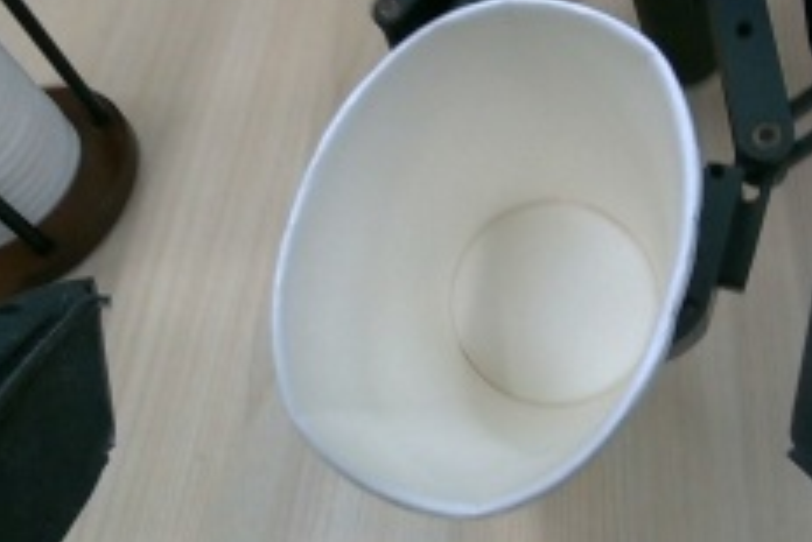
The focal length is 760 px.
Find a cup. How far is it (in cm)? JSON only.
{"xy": [488, 253], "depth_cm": 16.0}
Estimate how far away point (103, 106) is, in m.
0.325
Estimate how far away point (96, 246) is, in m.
0.301
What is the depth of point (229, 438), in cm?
24.8
